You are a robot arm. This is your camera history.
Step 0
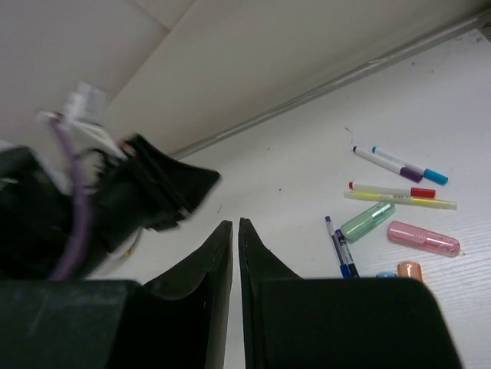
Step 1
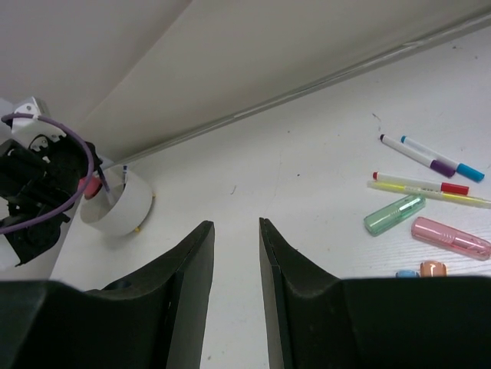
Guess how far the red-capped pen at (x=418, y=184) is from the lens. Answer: 0.424 m
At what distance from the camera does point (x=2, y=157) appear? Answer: 0.395 m
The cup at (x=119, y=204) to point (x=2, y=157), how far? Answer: 0.243 m
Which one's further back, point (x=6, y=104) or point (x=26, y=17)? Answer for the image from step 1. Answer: Point (x=6, y=104)
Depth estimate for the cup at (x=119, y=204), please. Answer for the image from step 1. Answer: 0.618 m
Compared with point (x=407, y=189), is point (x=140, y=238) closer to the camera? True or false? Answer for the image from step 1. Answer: False
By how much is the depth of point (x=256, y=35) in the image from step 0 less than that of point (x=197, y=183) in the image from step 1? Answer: 0.101 m
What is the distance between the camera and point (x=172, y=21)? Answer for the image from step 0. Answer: 0.540 m
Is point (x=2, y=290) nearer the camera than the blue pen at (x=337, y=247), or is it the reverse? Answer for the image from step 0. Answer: Point (x=2, y=290)
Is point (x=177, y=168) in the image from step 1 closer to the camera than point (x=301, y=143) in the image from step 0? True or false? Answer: False
